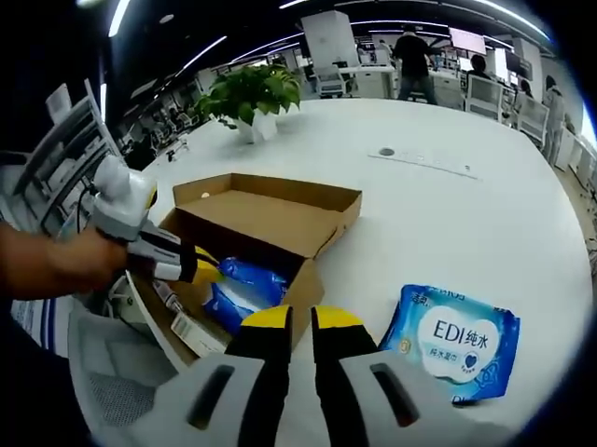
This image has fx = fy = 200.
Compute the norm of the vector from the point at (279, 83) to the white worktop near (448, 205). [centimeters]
56.0 cm
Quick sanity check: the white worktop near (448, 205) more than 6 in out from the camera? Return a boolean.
True
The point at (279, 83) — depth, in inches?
19.6 in
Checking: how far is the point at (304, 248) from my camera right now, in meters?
0.194 m
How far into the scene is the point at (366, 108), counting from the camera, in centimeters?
70.3 cm
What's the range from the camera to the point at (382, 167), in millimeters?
388 mm
